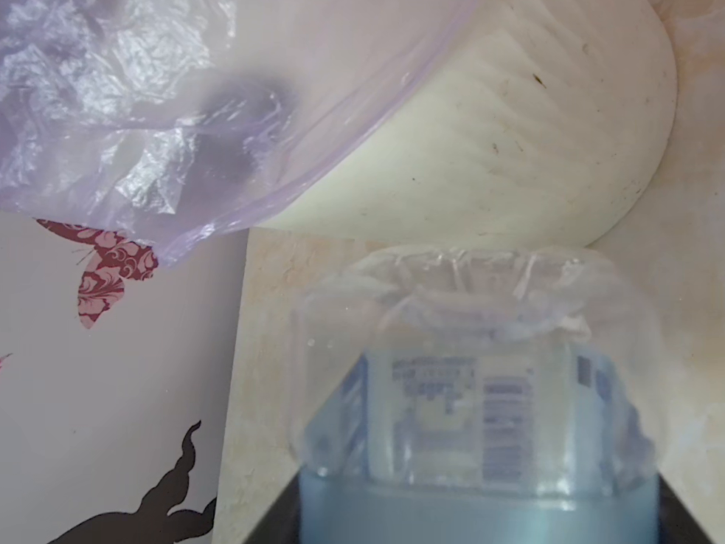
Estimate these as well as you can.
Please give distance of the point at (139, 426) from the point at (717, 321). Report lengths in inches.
28.9 inches
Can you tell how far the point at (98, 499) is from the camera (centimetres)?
75.5 centimetres
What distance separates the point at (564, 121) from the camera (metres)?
0.220 metres
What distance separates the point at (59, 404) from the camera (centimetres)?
74.1 centimetres
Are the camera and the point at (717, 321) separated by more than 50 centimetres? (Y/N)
N
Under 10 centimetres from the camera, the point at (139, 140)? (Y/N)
N
